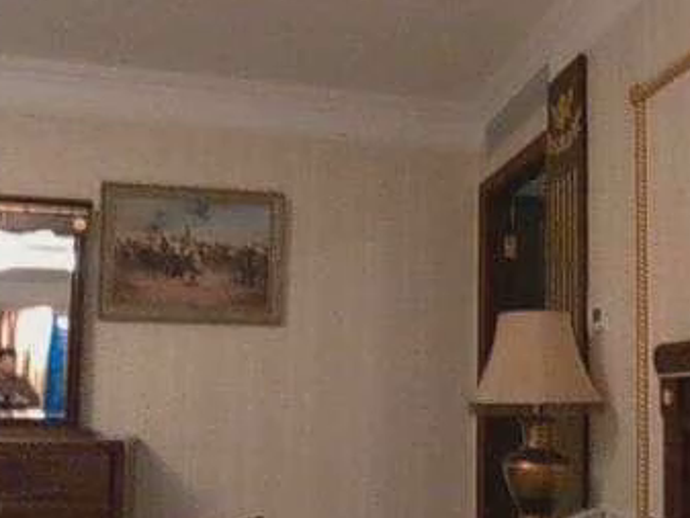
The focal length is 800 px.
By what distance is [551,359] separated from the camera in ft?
7.71

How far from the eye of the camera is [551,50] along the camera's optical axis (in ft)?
10.06

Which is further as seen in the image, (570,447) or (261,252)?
(261,252)

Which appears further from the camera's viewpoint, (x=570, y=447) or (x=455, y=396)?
(x=455, y=396)

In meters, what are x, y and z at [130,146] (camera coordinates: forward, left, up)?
(3.635, 0.918, 0.474)

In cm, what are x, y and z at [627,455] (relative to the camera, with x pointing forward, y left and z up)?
(226.9, -83.8, -58.2)

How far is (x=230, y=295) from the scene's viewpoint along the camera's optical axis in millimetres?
3593

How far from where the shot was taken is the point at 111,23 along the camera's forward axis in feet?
10.59

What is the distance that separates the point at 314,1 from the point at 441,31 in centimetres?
51.8

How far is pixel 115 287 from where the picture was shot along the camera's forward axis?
3.52 m

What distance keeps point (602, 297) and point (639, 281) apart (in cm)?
25.2

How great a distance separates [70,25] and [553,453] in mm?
2397

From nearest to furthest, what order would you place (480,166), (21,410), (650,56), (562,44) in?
1. (650,56)
2. (562,44)
3. (21,410)
4. (480,166)

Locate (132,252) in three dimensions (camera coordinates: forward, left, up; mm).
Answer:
(3557, 904, 16)

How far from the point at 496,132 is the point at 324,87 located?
80.5 centimetres

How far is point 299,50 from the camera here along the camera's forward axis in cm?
340.3

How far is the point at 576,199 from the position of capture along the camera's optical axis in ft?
8.93

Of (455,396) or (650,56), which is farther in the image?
(455,396)

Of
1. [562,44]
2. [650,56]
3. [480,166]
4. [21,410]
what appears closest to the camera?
[650,56]

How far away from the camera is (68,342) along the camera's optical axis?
3.42m

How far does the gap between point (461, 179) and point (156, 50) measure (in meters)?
1.45

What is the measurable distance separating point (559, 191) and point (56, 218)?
206.5 centimetres

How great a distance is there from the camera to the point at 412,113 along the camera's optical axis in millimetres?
3868
